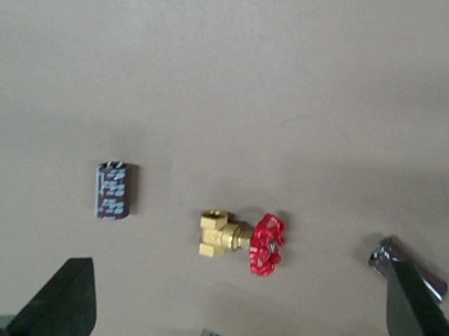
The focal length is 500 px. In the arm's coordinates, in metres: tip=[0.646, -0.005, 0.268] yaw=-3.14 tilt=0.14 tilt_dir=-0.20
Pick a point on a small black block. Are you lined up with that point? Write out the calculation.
Small black block: pixel (114, 191)
Spot straight below the gripper: (304, 151)
Error right in the image ≈ -0.165 m
Error up in the image ≈ -0.034 m
Image right, in the arm's axes = (cos(yaw), sin(yaw)) = (cos(-3.14), sin(-3.14)) = (-1.000, -0.002)
Image up, in the arm's axes = (-sin(yaw), cos(yaw)) = (0.002, -1.000)
Move = error right · image right + error up · image up = -0.165 · (-1.000, -0.002) + (-0.034) · (0.002, -1.000) = (0.165, 0.034) m
Target = tip + move = (0.646, -0.005) + (0.165, 0.034) = (0.811, 0.029) m
Distance to move = √(0.165² + 0.034²) = 0.168 m
Lined up (within 0.02 m)? 0.168 ≥ 0.02, so no
